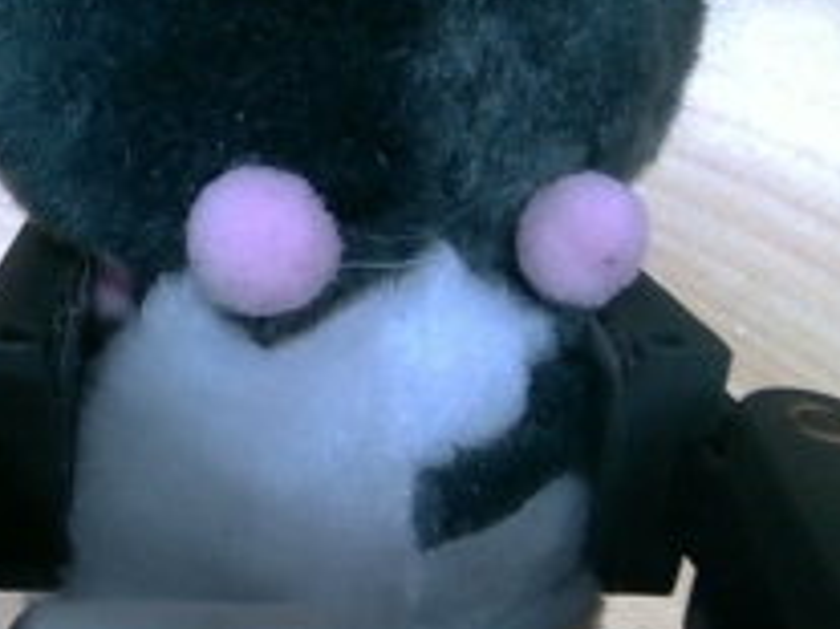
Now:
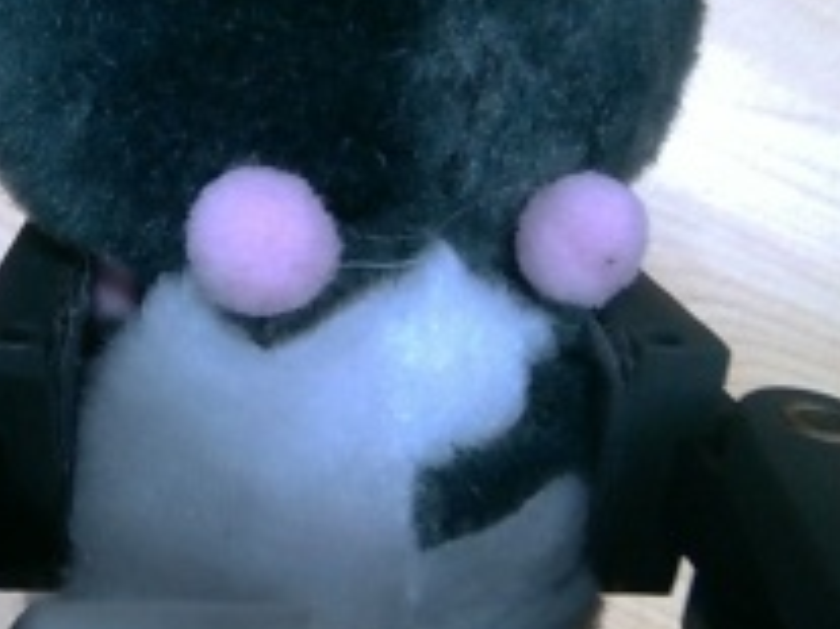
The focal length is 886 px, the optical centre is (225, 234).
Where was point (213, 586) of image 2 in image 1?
moved
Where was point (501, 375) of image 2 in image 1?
moved
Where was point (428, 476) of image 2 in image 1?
moved
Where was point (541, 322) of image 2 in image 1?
moved
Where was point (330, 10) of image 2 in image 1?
moved
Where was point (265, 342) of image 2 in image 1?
moved
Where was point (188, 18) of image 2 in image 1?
moved
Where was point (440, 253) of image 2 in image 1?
moved
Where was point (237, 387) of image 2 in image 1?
moved
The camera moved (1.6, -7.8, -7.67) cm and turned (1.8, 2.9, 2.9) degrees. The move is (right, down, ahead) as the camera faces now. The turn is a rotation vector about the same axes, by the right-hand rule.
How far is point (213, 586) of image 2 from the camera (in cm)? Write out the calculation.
In image 1: it moved, so can't triangulate
Depth by eye ≈ 7.4 cm
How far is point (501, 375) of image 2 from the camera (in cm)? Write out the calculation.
In image 1: it moved, so can't triangulate
Depth by eye ≈ 7.7 cm
